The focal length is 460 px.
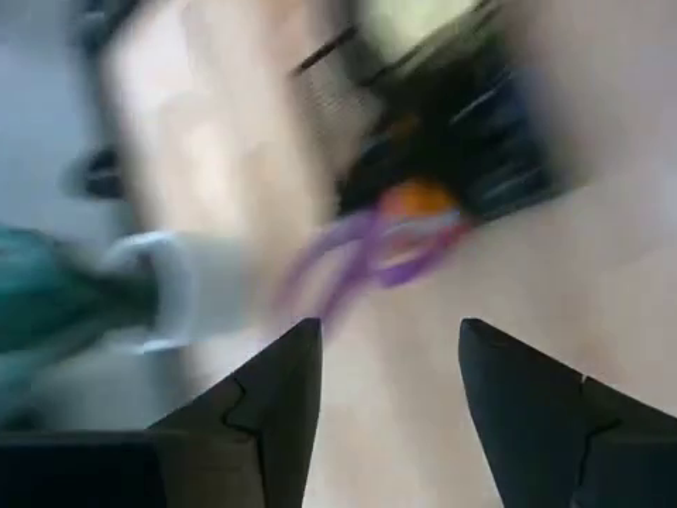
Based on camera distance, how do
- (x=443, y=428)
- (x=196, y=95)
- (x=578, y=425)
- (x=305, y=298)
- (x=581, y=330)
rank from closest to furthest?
(x=578, y=425) < (x=581, y=330) < (x=443, y=428) < (x=305, y=298) < (x=196, y=95)

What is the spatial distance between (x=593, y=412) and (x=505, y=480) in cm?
2.8

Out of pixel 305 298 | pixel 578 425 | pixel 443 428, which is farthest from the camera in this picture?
pixel 305 298

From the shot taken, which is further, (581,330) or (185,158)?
(185,158)

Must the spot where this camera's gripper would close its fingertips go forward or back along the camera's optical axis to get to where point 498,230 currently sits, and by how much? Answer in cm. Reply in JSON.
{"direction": "forward", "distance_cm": 17.7}

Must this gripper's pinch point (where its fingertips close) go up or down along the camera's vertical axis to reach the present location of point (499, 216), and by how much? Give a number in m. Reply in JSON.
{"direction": "up", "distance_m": 0.043}

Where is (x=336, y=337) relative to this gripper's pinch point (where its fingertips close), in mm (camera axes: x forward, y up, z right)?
(261, -48, -15)

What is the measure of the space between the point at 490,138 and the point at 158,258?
0.814ft

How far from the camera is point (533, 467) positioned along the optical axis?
71mm

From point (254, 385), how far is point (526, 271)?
24.2 cm

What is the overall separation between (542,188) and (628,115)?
2.24 inches

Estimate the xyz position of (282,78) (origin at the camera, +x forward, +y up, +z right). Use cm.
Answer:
(39.8, 15.2, -4.8)

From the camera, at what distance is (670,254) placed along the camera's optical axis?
0.756ft

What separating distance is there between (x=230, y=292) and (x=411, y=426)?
0.560ft

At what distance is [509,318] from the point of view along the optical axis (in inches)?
11.14

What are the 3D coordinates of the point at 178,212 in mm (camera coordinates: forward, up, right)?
(500, 45, -174)

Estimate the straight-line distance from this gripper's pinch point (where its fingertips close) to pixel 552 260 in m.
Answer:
0.20

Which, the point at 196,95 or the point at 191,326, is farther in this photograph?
the point at 196,95

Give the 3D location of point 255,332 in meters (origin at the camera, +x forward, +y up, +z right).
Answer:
(0.414, -0.071, -0.074)

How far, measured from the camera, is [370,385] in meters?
0.35

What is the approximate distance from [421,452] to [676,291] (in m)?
0.19

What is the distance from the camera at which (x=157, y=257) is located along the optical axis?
0.34 m

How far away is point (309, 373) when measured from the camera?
0.279 ft

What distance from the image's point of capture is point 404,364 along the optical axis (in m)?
0.33

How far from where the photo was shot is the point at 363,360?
1.162ft

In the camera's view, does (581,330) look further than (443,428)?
No

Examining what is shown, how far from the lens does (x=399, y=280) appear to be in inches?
12.60
